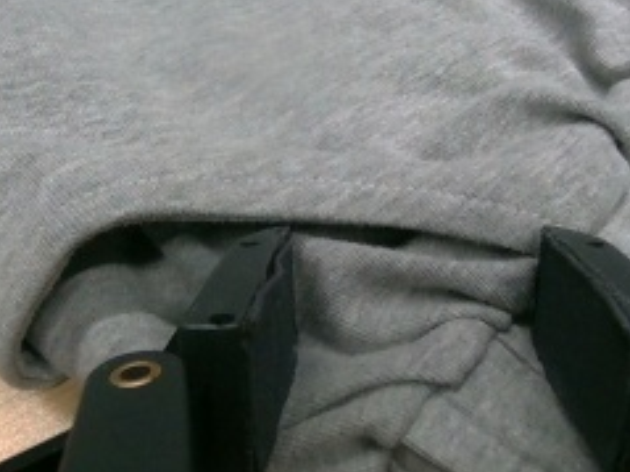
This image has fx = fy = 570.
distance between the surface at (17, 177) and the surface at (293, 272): 0.045m
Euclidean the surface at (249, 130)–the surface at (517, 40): 0.070m
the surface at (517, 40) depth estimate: 0.136m
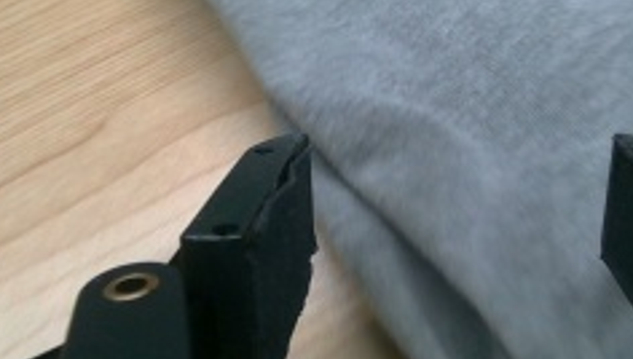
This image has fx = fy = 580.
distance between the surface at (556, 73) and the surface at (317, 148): 0.062m
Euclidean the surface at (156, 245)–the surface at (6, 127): 0.055m
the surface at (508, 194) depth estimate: 0.118m
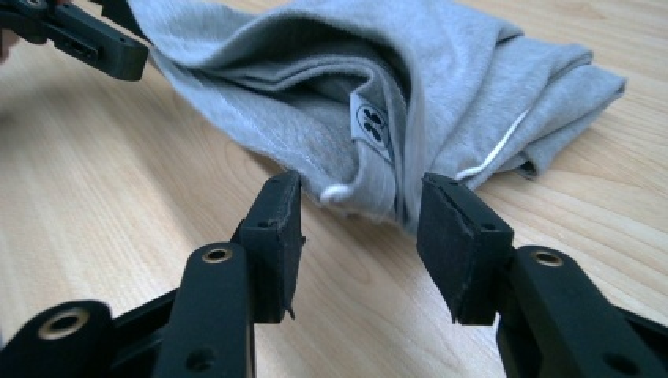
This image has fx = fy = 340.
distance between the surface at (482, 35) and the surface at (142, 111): 0.224m
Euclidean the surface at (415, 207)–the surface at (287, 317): 0.073m
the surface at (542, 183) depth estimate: 0.178m
